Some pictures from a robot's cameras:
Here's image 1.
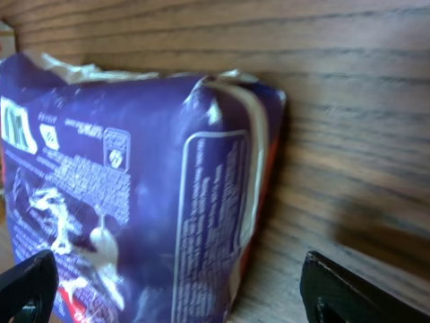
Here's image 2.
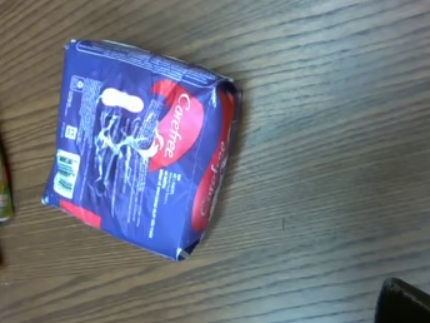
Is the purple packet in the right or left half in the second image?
Left.
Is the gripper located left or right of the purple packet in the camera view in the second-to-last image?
Right.
